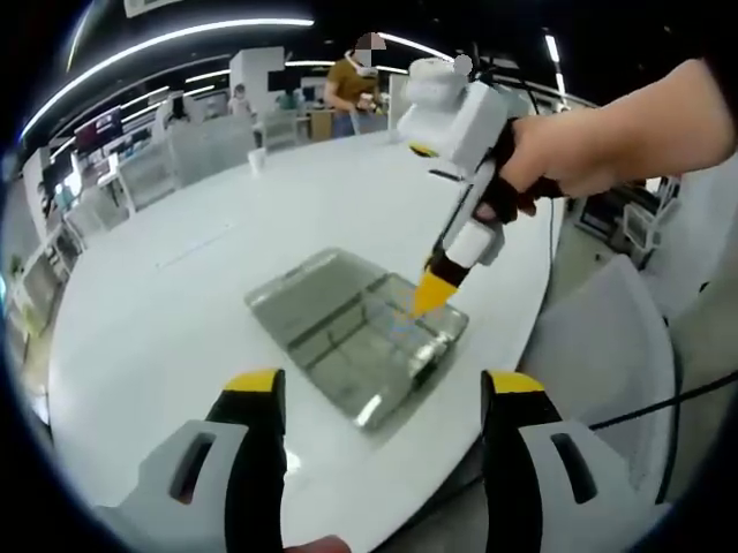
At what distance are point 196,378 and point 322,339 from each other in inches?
7.04

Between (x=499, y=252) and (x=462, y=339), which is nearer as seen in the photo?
(x=462, y=339)

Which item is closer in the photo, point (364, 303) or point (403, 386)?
point (403, 386)

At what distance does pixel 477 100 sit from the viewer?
120 mm

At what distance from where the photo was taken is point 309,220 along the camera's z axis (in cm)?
50.1

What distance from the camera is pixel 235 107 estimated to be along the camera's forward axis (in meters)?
2.925

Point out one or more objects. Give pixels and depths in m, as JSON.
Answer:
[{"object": "fixture", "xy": [358, 334], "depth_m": 0.291}]

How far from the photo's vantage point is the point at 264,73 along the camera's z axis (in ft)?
11.355

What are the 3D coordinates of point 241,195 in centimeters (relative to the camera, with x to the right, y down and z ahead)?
(-41.4, -21.8, 62.9)

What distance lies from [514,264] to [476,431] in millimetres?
311

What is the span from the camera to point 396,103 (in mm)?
986

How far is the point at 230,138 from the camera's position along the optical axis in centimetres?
95.2

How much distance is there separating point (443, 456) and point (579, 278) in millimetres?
2099

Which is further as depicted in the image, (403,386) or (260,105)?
(260,105)

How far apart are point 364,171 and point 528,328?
670 millimetres

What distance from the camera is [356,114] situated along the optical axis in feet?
4.470

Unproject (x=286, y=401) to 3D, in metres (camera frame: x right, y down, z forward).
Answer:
(-0.098, 0.141, 0.218)

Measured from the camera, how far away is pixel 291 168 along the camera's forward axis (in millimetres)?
806
